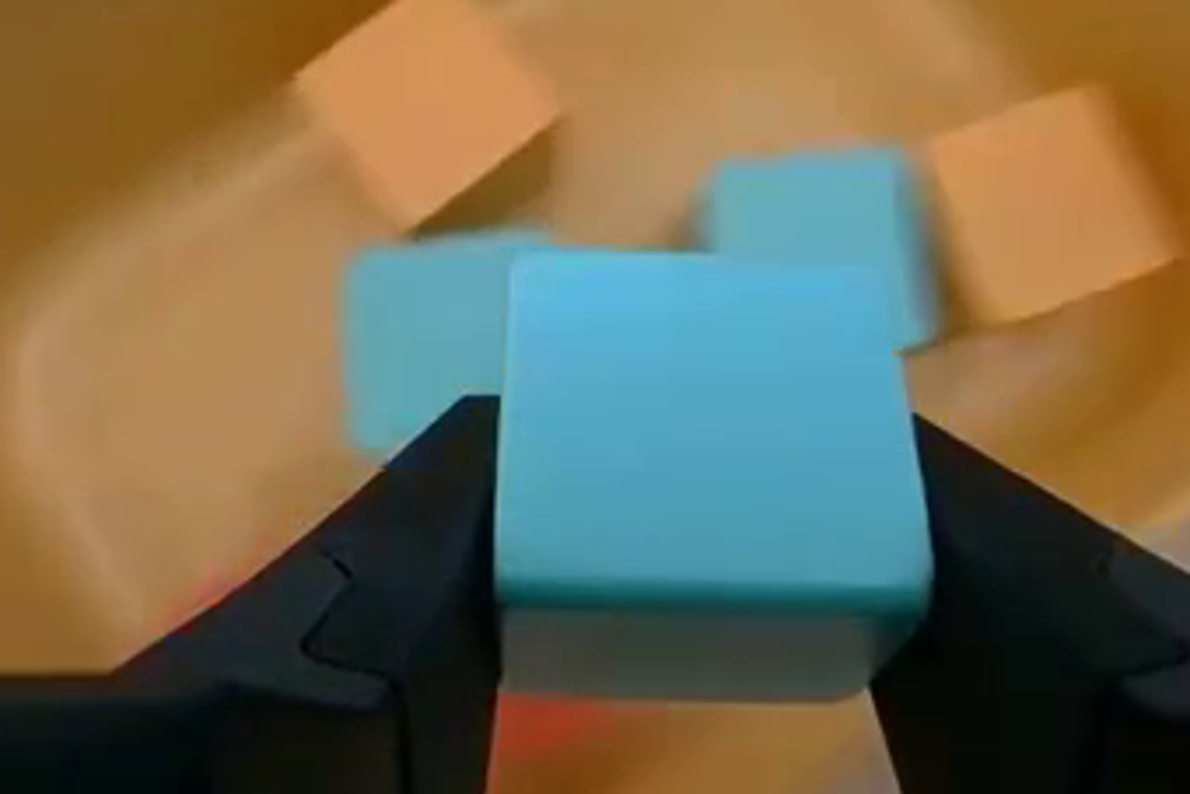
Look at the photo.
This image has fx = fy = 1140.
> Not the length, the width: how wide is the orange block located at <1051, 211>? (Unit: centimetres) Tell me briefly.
Something like 3.2 cm.
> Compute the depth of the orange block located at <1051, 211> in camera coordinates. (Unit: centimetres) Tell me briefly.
Around 16.4 cm.
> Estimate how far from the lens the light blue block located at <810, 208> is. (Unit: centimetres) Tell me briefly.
I'd estimate 16.4 cm.
